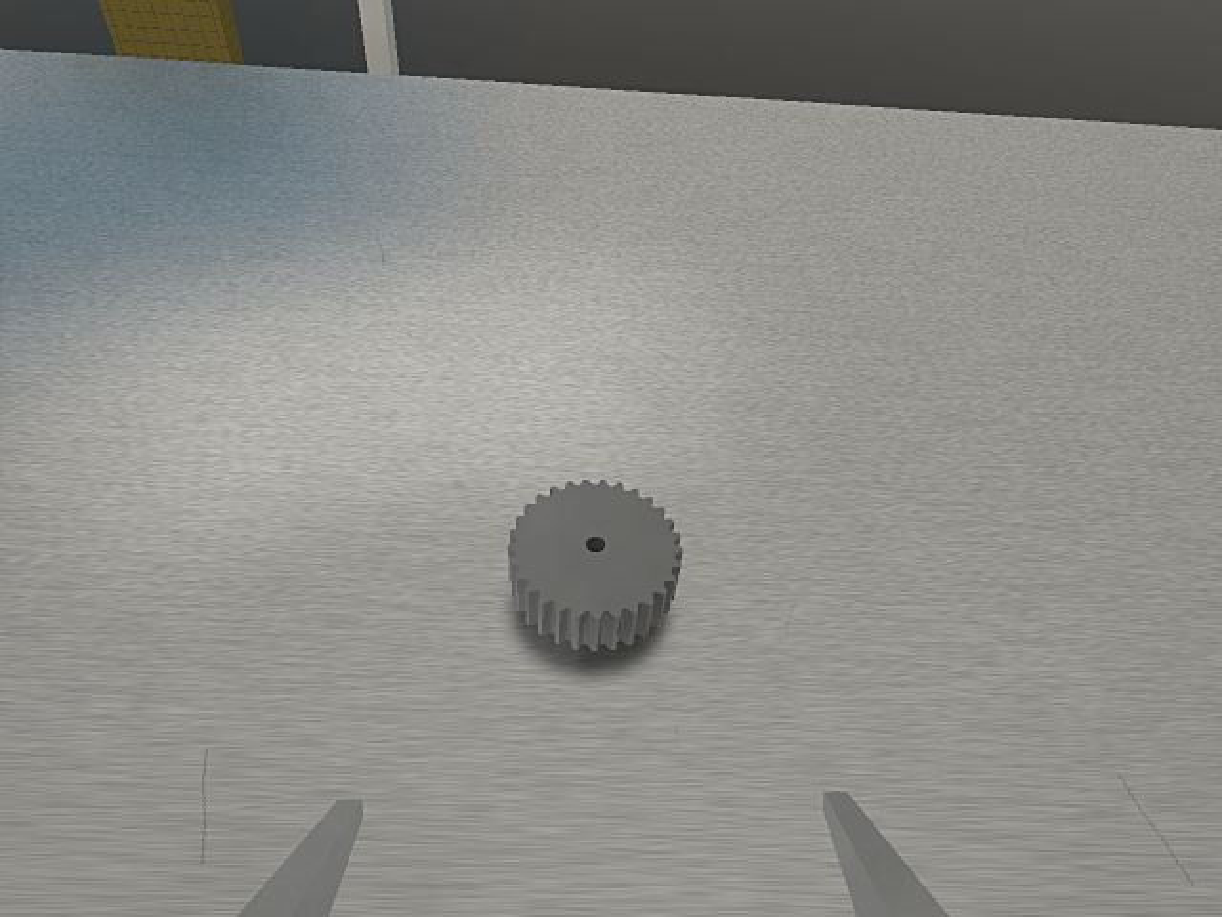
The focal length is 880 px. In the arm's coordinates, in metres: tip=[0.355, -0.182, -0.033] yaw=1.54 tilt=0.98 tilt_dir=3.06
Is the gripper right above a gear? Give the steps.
Gear: at (594, 564)
Where the gripper would land if lowered straight down: (581, 887)
Offset right in the image: about 0.002 m
Offset up in the image: about 0.076 m
Image right, in the arm's axes = (cos(yaw), sin(yaw)) = (cos(1.54), sin(1.54)) = (0.031, 1.000)
Image up, in the arm's axes = (-sin(yaw), cos(yaw)) = (-1.000, 0.031)
Move = offset right * image right + offset up * image up = 0.002 * (0.031, 1.000) + 0.076 * (-1.000, 0.031) = (-0.076, 0.004) m
Goal = tip + move = (0.355, -0.182) + (-0.076, 0.004) = (0.279, -0.178) m
Length of the move = sqrt((-0.076)^2 + 0.004^2) = 0.076 m
Lined up (within 0.02 m)? 0.076 >= 0.02, so no
